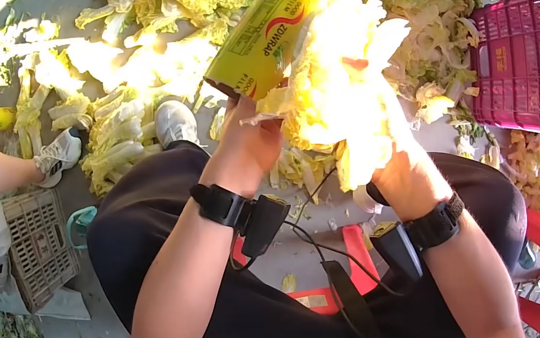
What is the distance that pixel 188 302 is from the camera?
0.915 ft

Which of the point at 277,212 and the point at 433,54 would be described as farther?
the point at 433,54

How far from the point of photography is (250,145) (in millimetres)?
327

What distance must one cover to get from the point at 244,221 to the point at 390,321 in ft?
0.819

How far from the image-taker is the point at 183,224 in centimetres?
30.9

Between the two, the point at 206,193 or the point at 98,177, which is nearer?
the point at 206,193

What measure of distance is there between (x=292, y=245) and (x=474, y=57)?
865 millimetres

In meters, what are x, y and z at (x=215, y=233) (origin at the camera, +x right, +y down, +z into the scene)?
(-0.058, 0.067, 0.304)

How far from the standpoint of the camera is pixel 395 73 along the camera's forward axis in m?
0.793

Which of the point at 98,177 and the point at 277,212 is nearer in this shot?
the point at 277,212

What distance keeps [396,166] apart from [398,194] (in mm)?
29

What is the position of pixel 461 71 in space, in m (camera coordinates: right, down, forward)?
(0.610, -0.344, 0.786)

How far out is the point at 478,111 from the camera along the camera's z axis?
0.773m

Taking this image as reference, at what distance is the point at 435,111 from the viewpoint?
79.4 centimetres

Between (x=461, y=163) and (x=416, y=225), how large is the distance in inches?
8.15

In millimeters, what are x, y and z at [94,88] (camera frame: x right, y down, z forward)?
(-601, -293, 864)

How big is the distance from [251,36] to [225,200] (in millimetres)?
184

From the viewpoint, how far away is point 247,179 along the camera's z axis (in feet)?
1.071

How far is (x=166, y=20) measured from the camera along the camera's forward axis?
2.600ft

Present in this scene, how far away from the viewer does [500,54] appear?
2.082 feet

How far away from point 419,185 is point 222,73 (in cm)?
24.3
